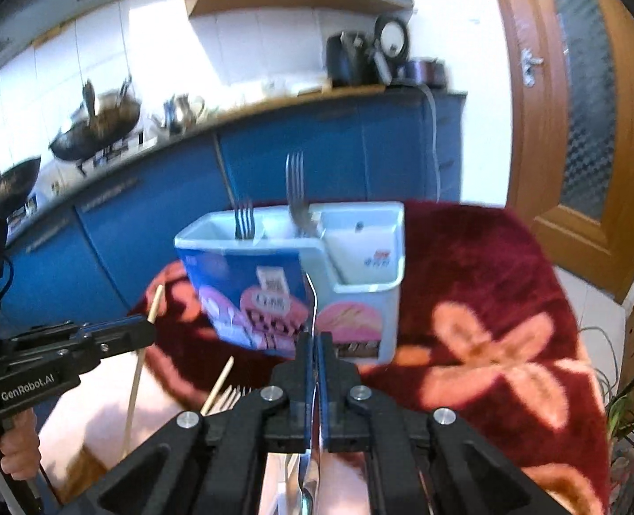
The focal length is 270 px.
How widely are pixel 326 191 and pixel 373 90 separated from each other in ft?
1.282

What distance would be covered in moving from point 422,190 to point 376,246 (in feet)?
3.520

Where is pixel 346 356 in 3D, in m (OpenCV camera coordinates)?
(0.026, 0.085, 0.221)

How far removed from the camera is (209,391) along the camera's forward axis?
8.26 inches

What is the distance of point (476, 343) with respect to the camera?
223 mm

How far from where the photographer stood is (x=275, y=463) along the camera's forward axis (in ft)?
0.501

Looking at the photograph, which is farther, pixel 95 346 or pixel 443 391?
pixel 443 391

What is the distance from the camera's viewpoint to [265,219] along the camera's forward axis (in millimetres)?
248

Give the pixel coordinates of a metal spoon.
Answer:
[314, 304]

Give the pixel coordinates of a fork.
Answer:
(234, 395)

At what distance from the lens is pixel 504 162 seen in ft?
3.587

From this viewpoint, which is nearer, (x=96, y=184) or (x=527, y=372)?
(x=527, y=372)

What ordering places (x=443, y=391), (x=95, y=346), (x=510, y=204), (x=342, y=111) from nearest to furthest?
1. (x=95, y=346)
2. (x=443, y=391)
3. (x=342, y=111)
4. (x=510, y=204)

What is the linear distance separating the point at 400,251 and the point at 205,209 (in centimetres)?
56.7

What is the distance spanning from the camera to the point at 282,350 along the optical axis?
23.5 centimetres

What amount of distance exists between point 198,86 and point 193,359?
1.094 meters

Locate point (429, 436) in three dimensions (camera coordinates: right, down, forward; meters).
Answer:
(0.033, 0.050, 0.060)

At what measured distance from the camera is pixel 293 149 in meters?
0.718

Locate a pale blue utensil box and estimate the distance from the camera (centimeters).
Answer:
[369,247], 22.8 centimeters

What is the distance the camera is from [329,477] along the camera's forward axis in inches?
5.49
